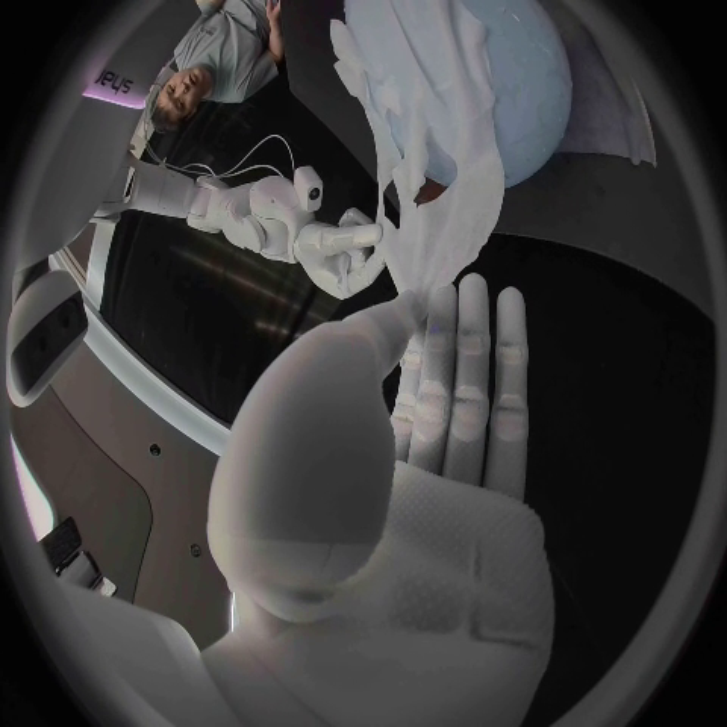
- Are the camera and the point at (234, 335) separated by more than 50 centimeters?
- Yes
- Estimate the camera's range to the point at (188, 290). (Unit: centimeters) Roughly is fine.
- That's 93 centimeters.
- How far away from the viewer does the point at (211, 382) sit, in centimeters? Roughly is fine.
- 116 centimeters or so.
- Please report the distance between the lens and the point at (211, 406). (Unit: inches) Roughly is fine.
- Depth: 48 inches.
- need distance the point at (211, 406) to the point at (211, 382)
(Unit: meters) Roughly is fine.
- My estimate is 0.16 meters.
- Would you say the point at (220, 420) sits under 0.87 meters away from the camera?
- No
